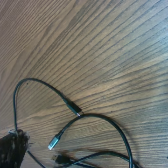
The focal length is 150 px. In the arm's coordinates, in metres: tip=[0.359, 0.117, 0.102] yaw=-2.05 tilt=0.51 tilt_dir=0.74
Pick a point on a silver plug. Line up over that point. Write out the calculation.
Silver plug: pixel (53, 141)
Spot straight below the gripper: (145, 91)
Gap right in the image ≈ -0.165 m
Gap up in the image ≈ -0.123 m
Image right, in the arm's axes = (cos(yaw), sin(yaw)) = (cos(-2.05), sin(-2.05)) = (-0.461, -0.887)
Image up, in the arm's axes = (-sin(yaw), cos(yaw)) = (0.887, -0.461)
Move = gap right × image right + gap up × image up = -0.165 × (-0.461, -0.887) + (-0.123) × (0.887, -0.461) = (-0.033, 0.203) m
New position = tip + move = (0.359, 0.117) + (-0.033, 0.203) = (0.326, 0.320) m
Distance to move = √((-0.033)² + 0.203²) = 0.206 m
Lined up before moving (within 0.02 m)? 0.206 ≥ 0.02, so no
